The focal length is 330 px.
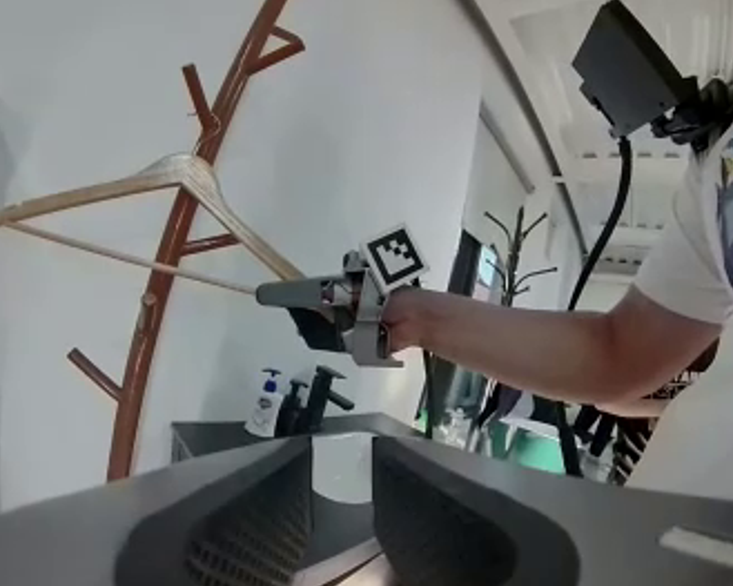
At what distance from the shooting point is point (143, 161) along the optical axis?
1.867ft

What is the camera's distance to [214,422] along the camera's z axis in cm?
77.5

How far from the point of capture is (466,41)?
148.4cm

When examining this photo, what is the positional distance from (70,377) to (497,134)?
9.118ft

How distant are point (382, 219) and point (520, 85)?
1.81 meters

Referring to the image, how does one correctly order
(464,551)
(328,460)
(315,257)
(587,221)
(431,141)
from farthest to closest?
(587,221) > (431,141) > (315,257) > (328,460) > (464,551)

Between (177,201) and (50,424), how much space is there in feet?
1.82

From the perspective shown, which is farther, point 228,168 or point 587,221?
point 587,221

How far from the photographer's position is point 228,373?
0.79m

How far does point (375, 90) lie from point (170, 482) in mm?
1208

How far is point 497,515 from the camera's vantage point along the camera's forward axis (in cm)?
6.5

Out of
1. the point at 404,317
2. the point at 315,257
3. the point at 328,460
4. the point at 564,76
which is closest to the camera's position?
the point at 404,317

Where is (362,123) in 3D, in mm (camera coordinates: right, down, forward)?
(-10, -542, 1003)

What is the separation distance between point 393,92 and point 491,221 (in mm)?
1618

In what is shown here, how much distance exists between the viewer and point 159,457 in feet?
2.22

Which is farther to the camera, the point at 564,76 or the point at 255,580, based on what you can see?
the point at 564,76

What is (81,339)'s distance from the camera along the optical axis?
1.746ft

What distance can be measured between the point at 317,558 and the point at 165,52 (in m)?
0.98

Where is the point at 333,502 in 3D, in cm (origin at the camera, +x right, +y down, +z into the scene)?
(-5.9, 40.1, 58.6)

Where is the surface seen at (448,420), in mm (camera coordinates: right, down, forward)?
(599, 920, 2345)

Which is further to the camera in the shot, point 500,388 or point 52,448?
point 500,388

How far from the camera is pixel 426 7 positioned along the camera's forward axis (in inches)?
46.78

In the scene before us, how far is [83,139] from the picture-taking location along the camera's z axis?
476 mm
